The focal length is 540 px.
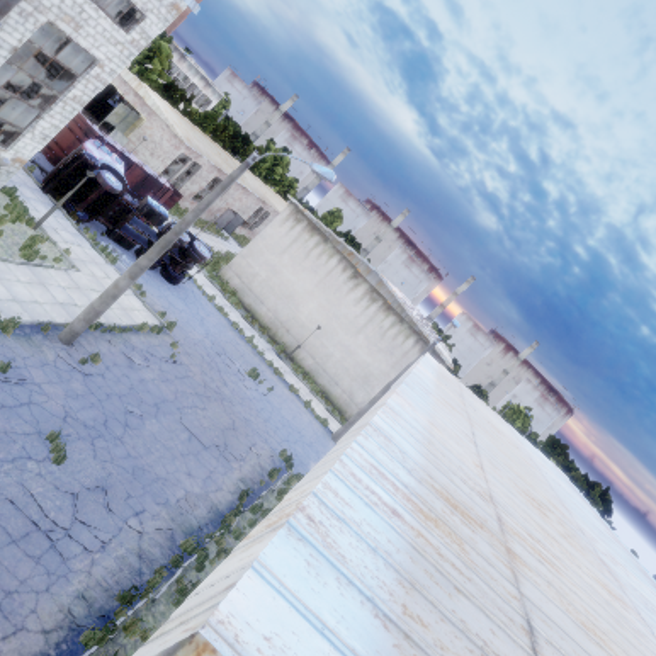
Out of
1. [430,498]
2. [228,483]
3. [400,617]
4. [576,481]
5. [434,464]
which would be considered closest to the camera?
[400,617]

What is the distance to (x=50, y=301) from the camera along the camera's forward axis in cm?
2090

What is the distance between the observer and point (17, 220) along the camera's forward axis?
76.4 feet

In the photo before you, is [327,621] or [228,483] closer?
[327,621]

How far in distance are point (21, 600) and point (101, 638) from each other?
166 cm

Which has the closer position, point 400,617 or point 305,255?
point 400,617

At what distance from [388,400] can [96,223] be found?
27.9 m

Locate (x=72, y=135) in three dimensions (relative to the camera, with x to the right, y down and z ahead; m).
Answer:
(-13.83, -10.77, 32.00)

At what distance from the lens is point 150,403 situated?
20.7 m

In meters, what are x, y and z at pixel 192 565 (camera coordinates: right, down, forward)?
(-3.53, 6.44, 15.90)

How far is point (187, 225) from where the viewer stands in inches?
733

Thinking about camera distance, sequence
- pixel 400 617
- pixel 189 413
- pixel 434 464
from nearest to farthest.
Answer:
pixel 400 617 → pixel 434 464 → pixel 189 413

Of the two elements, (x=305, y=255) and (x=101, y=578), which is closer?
(x=101, y=578)

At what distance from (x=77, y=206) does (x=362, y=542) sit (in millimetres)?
29621

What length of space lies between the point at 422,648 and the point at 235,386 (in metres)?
26.3

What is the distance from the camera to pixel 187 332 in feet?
94.6

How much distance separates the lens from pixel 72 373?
18.6 meters

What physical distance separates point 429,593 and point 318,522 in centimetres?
75

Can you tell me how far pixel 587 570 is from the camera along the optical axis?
6.59m

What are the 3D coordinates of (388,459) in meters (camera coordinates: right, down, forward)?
(0.52, 1.06, 4.44)

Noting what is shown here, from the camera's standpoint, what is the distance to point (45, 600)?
11936mm

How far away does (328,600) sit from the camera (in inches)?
85.6

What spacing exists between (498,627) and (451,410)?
771 centimetres
